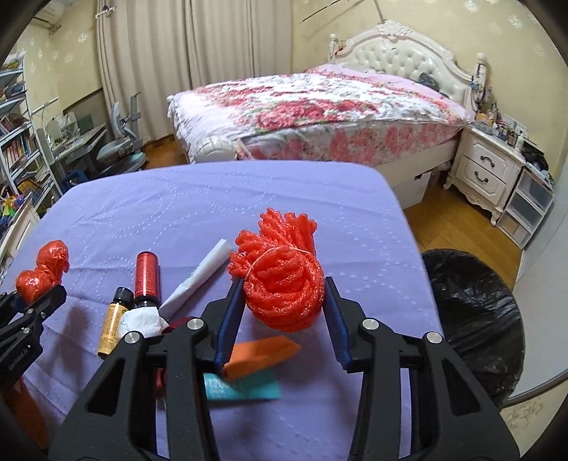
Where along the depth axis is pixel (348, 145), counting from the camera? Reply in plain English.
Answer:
Around 63.4 cm.
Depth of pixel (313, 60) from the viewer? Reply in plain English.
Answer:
Maybe 237.7 cm.
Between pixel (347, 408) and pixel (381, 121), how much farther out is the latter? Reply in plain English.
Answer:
It's 55.0 cm farther away.
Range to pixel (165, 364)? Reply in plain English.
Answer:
About 5.9 cm from the camera.
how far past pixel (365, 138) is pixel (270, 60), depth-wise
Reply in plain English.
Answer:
I'd say 160.9 cm.
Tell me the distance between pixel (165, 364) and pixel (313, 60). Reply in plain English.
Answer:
It's about 337.6 cm.
